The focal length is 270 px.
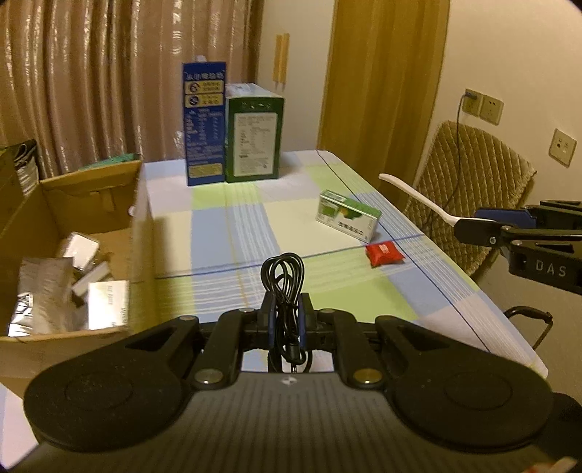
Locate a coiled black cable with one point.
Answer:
(284, 291)

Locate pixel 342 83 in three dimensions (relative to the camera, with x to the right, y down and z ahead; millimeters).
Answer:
(165, -461, 740)

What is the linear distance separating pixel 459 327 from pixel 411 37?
0.918 m

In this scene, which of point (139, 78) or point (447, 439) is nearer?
point (447, 439)

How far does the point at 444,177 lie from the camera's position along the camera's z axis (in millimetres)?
866

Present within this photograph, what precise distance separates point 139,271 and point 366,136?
0.854 metres

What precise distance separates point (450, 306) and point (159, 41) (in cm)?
165.4

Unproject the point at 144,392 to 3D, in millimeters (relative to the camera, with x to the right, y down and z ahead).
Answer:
(-34, 37, 49)

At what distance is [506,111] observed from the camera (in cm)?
61.3

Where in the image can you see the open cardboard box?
[140, 203]

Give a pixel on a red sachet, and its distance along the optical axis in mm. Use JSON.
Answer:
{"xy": [384, 254], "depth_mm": 435}

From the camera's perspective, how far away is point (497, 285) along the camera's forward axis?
0.761 m

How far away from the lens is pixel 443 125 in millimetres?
831

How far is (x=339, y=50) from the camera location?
0.669m

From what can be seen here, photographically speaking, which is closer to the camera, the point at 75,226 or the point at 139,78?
the point at 75,226

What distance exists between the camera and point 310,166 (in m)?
0.745

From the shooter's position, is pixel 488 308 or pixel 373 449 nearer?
pixel 373 449

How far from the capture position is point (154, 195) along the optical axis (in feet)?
1.805

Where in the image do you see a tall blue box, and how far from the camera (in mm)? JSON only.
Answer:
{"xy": [204, 123], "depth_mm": 523}

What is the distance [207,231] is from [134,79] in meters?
1.228

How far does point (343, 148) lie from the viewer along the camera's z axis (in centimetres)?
88.0

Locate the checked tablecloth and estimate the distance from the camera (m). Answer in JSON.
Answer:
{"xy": [218, 233], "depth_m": 0.471}

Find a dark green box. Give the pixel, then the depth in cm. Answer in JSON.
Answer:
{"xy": [254, 138], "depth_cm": 57.6}
